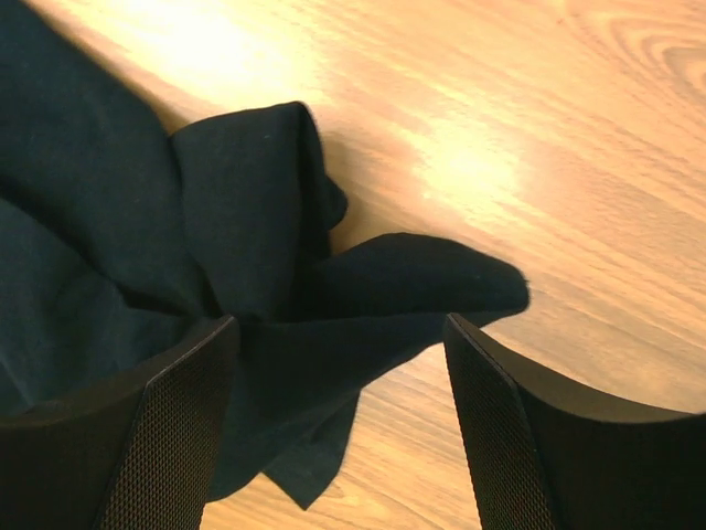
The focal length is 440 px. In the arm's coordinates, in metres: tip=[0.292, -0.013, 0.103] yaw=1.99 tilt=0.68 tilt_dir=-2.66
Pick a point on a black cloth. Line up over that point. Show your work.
Black cloth: pixel (140, 234)
Spot straight below the gripper: (351, 284)
Offset right in the image ≈ -0.087 m
Offset up in the image ≈ 0.028 m
Image right, in the arm's axes = (cos(yaw), sin(yaw)) = (cos(1.99), sin(1.99)) = (-0.407, 0.913)
Image up, in the arm's axes = (-sin(yaw), cos(yaw)) = (-0.913, -0.407)
Move = offset right × image right + offset up × image up = -0.087 × (-0.407, 0.913) + 0.028 × (-0.913, -0.407) = (0.010, -0.091) m
Target = tip + move = (0.292, -0.013) + (0.010, -0.091) = (0.302, -0.104) m
Distance to move = √(0.010² + (-0.091)²) = 0.092 m
Already lined up (within 0.02 m)? 0.092 ≥ 0.02, so no
